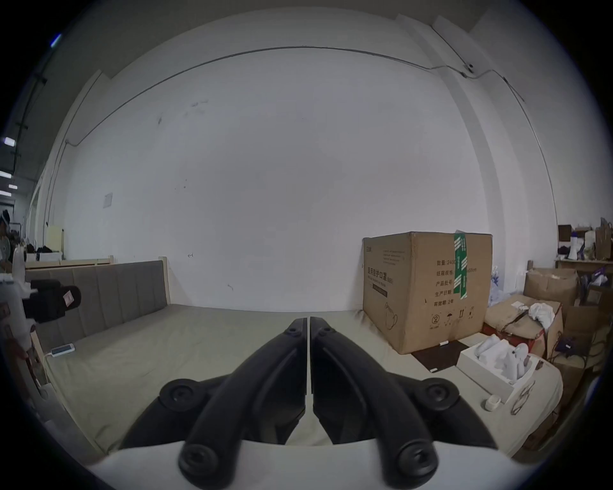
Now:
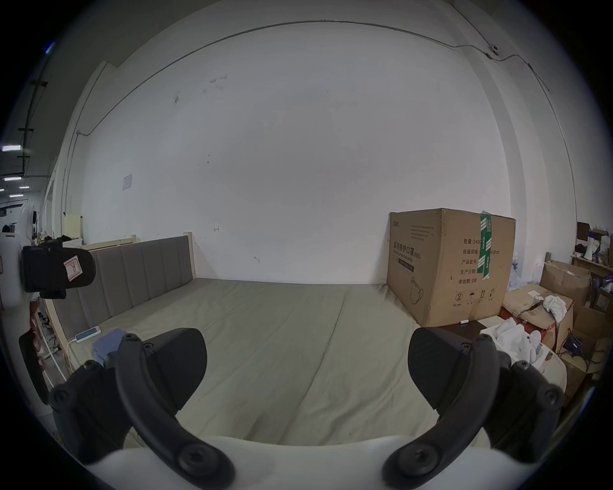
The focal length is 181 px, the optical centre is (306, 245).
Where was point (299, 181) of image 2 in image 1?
[273, 208]
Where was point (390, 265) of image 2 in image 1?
[365, 291]
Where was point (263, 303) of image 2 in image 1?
[235, 331]
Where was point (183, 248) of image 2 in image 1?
[158, 273]
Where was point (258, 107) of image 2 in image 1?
[235, 133]
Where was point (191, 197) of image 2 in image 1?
[167, 221]
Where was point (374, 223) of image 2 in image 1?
[347, 249]
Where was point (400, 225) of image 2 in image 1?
[373, 250]
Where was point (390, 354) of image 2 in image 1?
hidden
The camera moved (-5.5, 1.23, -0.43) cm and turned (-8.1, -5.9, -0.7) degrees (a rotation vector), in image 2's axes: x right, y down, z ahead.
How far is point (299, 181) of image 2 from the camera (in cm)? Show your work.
In image 1: (273, 208)
Lens distortion: small
With the camera's turn undone = (273, 208) rotated by (8.1, 5.9, 0.7) degrees = (292, 181)
Disparity in x = 292 - 299 = -7 px, too small to triangulate
Depth ~ 117.1 cm
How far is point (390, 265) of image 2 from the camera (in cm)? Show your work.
In image 1: (365, 291)
Lens distortion: too large to triangulate
Depth ~ 112.7 cm
